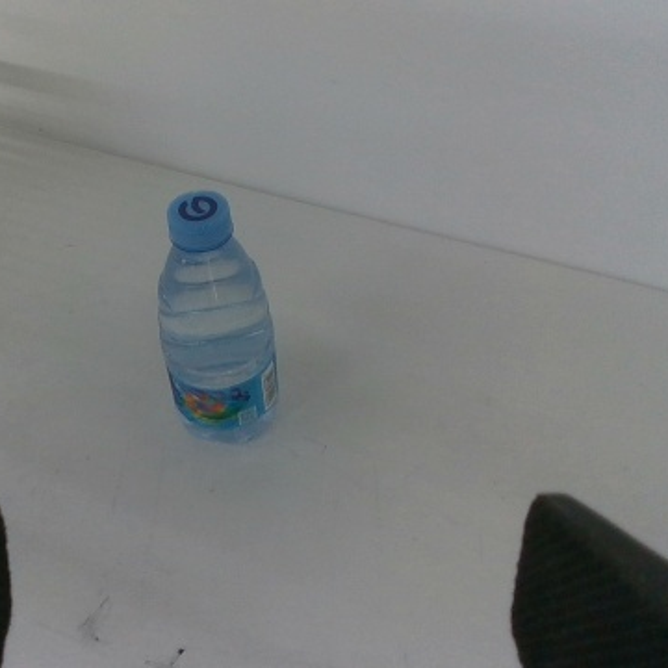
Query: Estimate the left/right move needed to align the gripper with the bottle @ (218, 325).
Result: left 0.7 centimetres
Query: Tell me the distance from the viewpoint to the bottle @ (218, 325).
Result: 43.4 centimetres
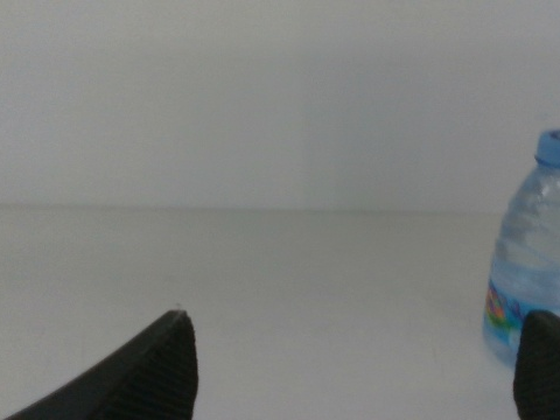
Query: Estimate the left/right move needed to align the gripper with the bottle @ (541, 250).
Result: right 12.7 centimetres
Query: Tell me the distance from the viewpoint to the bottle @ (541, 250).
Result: 33.4 centimetres
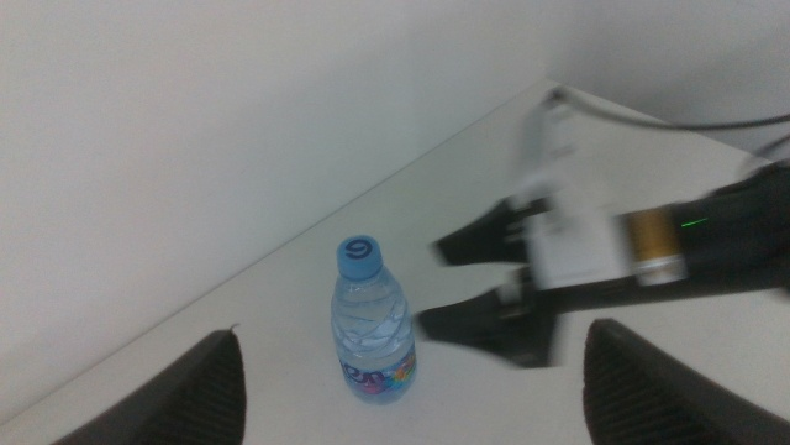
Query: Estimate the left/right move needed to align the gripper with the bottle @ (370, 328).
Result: left 2.1 centimetres
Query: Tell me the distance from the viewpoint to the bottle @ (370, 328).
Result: 40.9 centimetres
